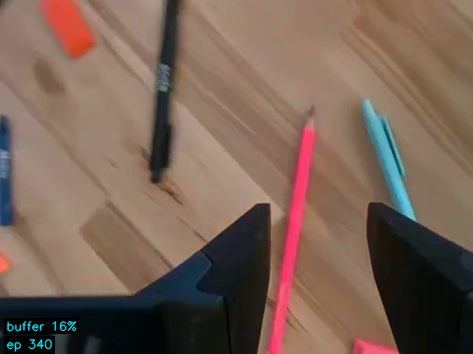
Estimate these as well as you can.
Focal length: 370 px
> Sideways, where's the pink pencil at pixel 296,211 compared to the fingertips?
Left by 0.5 cm.
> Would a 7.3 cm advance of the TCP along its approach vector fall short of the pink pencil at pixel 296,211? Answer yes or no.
Yes.
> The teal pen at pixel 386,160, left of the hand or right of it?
Right.
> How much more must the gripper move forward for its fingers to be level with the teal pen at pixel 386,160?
11.6 cm.
